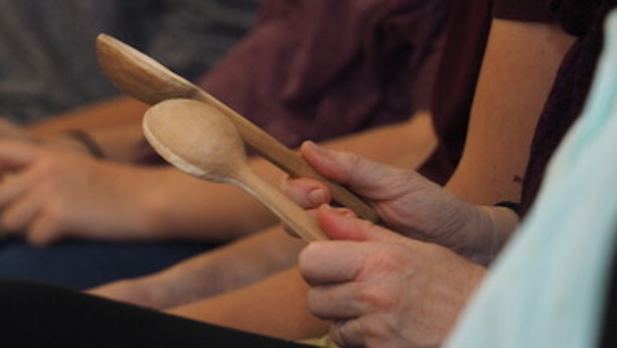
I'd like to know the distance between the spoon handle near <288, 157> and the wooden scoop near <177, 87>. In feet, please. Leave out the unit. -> 0.3
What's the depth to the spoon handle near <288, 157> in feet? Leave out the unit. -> 5.3
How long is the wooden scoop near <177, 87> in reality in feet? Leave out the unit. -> 0.8
